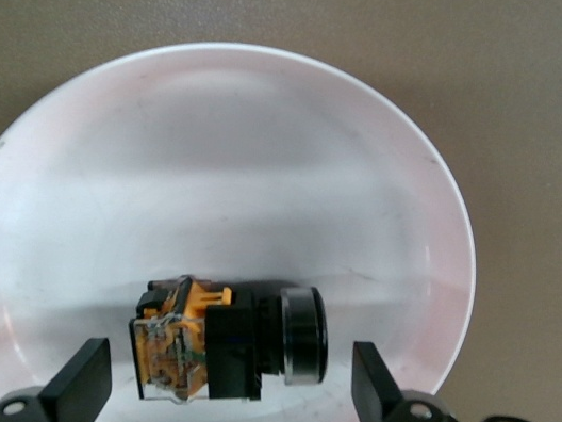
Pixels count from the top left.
The distance from the fingertips to the orange switch at (x=229, y=344) is 4 centimeters.
